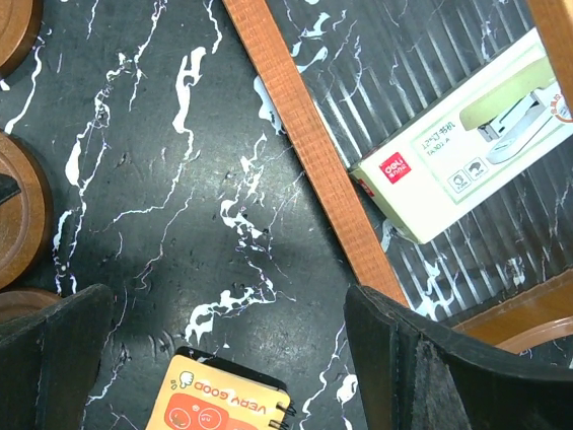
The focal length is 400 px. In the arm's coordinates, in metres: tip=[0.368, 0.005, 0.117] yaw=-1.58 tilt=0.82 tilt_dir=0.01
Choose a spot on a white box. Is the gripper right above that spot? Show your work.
White box: at (486, 131)
Spot straight below the gripper: (234, 264)
Error right in the picture: about 0.129 m
Error up in the picture: about 0.074 m
Picture right, in the arm's axes = (cos(yaw), sin(yaw)) = (cos(-1.58), sin(-1.58)) = (-0.009, -1.000)
Picture up, in the arm's axes = (-sin(yaw), cos(yaw)) = (1.000, -0.009)
Move = error right * picture right + error up * picture up = 0.129 * (-0.009, -1.000) + 0.074 * (1.000, -0.009) = (0.073, -0.130) m
Goal = tip + move = (0.368, 0.005) + (0.073, -0.130) = (0.441, -0.125) m
Length of the move = sqrt(0.073^2 + (-0.130)^2) = 0.149 m
Lined up (within 0.02 m)? 0.149 >= 0.02, so no
